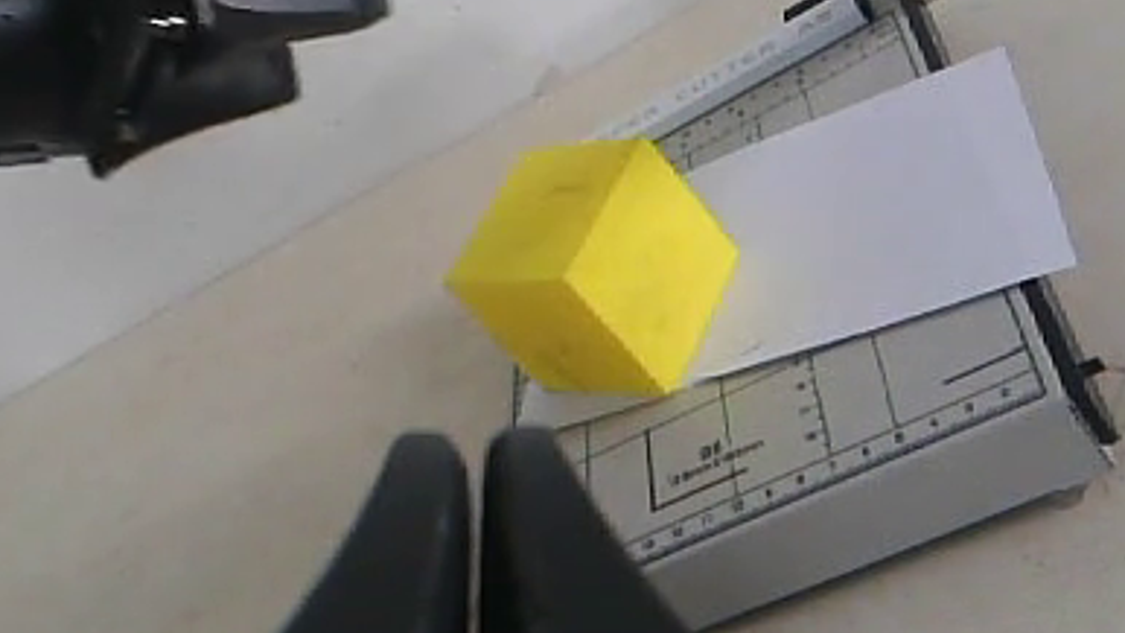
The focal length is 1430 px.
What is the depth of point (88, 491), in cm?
76.0
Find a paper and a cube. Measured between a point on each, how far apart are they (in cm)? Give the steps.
Paper: pixel (902, 208), depth ~ 45.4 cm
Cube: pixel (596, 266), depth ~ 44.1 cm
Offset in the image plane ~ 9.9 cm
Depth offset = 45.4 - 44.1 = 1.3 cm
Distance = sqrt(offset in the image plane**2 + depth offset**2) = sqrt(9.9**2 + 1.3**2) = 10.0 cm
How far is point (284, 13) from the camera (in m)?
0.408
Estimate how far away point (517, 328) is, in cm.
47.4
